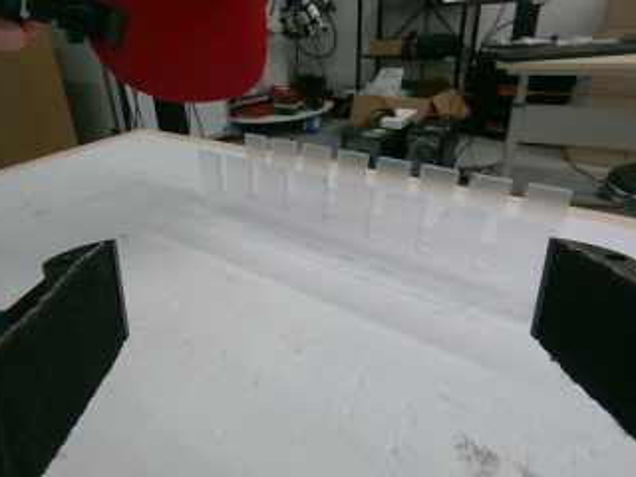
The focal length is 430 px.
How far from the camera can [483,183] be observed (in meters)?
0.33

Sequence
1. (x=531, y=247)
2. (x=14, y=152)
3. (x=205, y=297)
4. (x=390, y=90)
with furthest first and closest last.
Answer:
1. (x=390, y=90)
2. (x=14, y=152)
3. (x=205, y=297)
4. (x=531, y=247)

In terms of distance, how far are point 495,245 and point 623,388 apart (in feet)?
0.68

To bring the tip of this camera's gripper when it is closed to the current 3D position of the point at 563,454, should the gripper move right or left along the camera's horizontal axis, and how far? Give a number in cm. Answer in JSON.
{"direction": "right", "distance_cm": 11.1}

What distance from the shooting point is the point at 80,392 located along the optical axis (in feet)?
0.23

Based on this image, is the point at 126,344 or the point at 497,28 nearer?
the point at 126,344

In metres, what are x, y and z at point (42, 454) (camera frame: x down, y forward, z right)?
(0.032, 0.060, -0.040)

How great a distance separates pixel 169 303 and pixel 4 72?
1718 mm

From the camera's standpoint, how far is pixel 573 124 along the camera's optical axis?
1690 millimetres

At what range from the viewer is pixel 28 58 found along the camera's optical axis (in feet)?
5.07

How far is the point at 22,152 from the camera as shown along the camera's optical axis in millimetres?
1625

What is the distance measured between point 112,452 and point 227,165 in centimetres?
25.1

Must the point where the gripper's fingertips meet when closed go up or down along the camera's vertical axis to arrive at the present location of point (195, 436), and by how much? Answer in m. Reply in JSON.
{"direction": "down", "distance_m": 0.091}

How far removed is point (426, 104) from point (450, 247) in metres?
2.31

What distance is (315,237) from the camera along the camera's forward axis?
35.9 cm

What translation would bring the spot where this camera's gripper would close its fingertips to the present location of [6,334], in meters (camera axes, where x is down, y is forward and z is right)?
(0.006, -0.059, -0.040)

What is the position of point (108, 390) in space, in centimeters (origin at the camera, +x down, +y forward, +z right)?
(8.5, 23.1, -11.7)

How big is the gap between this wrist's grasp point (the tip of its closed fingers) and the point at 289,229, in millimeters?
262

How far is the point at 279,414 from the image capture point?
0.723 feet

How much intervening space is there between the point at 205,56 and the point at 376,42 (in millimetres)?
3100

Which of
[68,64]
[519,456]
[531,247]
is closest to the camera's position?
[519,456]

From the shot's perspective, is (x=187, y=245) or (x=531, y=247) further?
(x=187, y=245)

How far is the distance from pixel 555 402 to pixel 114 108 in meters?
2.28

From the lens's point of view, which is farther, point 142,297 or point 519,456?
point 142,297

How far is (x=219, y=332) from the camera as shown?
0.27m

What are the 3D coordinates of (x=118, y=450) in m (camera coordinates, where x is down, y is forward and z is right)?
(0.102, 0.200, -0.096)

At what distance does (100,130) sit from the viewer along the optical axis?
2222mm
